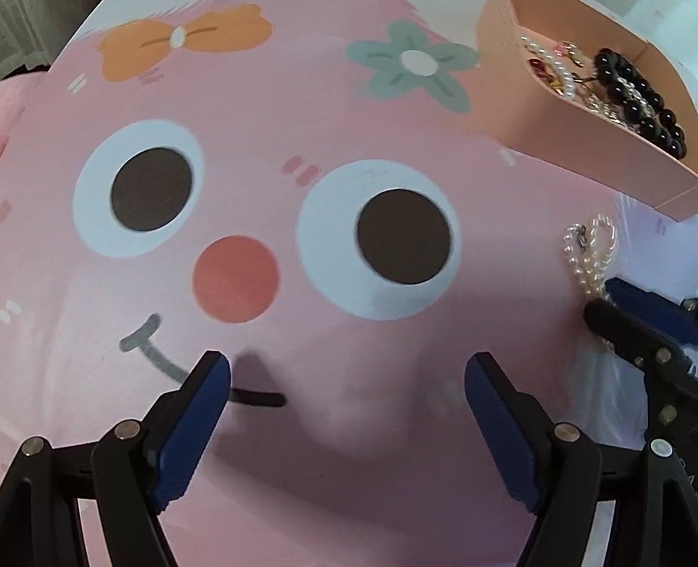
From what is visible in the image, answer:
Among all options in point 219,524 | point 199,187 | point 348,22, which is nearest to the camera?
point 219,524

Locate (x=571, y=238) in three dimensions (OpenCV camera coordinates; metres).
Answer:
(0.113, -0.021, 0.158)

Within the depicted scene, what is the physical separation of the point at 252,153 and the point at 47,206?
4.25 inches

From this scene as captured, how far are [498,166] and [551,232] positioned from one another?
0.042 meters

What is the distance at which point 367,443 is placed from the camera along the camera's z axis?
12.8 cm

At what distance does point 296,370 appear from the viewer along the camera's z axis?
0.130 metres

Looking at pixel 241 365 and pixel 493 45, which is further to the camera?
pixel 493 45

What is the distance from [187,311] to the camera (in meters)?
0.129

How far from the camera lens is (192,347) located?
0.416 feet

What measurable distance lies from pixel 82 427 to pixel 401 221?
162mm

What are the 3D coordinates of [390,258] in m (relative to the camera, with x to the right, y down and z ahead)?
(0.016, -0.010, 0.144)

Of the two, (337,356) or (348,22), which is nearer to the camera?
(337,356)

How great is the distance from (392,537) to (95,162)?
0.695 ft

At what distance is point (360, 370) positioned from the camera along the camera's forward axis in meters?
0.133

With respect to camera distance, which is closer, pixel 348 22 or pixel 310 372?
pixel 310 372

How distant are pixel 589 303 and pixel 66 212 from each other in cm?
24.9

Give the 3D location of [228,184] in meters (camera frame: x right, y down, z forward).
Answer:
(-0.050, -0.041, 0.141)

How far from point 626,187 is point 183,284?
0.789 feet

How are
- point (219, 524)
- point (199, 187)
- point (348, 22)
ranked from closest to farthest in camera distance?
point (219, 524) → point (199, 187) → point (348, 22)

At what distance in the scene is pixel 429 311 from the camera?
14.1 cm

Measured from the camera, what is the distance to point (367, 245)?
0.471 ft

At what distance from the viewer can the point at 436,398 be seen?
0.441ft

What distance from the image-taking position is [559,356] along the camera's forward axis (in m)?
0.144
